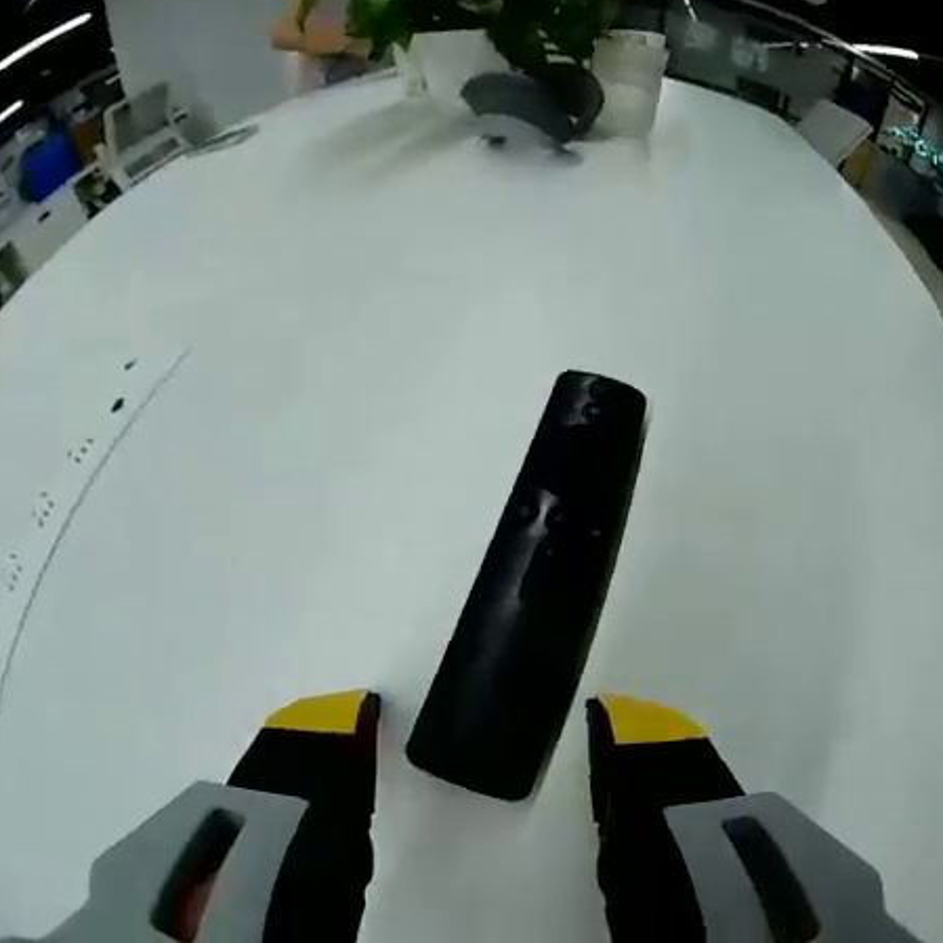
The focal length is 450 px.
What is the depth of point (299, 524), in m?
0.156
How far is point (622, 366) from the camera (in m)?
0.195
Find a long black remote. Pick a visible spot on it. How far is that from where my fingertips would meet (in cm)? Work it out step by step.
Where the fingertips would meet: pixel (479, 647), depth ≈ 12.4 cm
Long black remote: pixel (505, 681), depth ≈ 11.9 cm
Ahead = object depth - fingertip depth = 11.9 - 12.4 = -0.5 cm
Right of the fingertips ≈ 0.7 cm
Down from the fingertips ≈ 0.9 cm
Straight-line distance = √(ahead² + right² + down²) = √((-0.5)² + 0.7² + 0.9²) = 1.2 cm
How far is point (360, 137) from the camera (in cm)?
38.5
